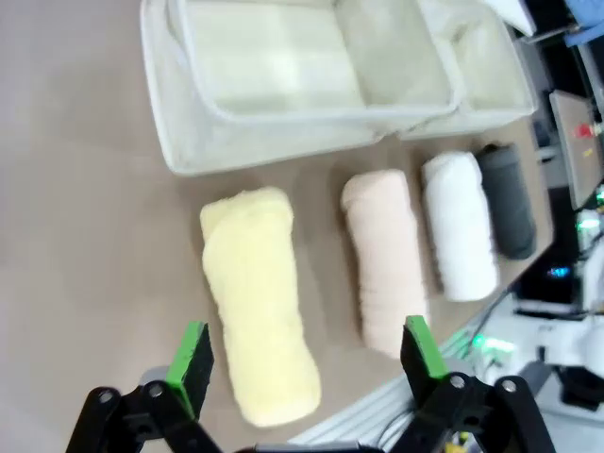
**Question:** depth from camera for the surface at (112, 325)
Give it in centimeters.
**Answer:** I'd estimate 27.0 centimeters.

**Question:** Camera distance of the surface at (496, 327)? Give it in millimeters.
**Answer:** Somewhere near 774 millimeters.

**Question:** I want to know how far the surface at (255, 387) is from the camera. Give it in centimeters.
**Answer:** Roughly 27.4 centimeters from the viewpoint.

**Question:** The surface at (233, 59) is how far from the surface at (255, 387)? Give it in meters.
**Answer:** I get 0.333 meters.

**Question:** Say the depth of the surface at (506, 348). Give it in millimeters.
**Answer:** Close to 721 millimeters.

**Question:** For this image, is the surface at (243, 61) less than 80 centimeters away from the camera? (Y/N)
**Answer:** Y

